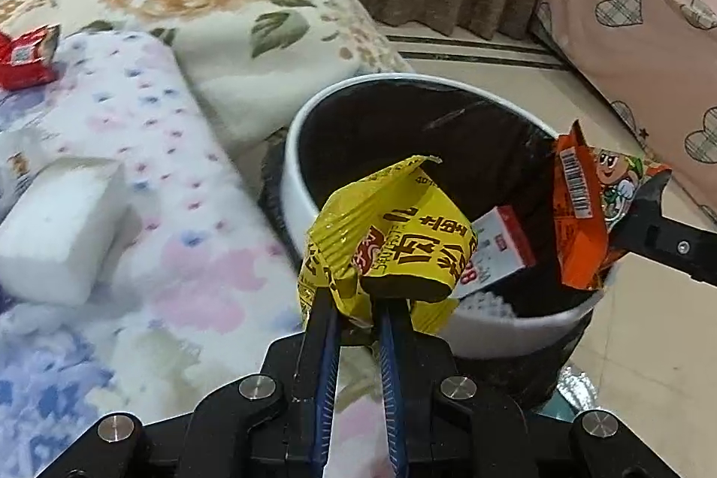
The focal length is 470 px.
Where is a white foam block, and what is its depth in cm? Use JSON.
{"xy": [47, 249], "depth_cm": 16.0}
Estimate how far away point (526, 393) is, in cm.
18.9
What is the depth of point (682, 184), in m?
1.267
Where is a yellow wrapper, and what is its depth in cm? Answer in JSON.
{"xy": [385, 235], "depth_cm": 11.1}
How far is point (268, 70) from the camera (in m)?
0.434
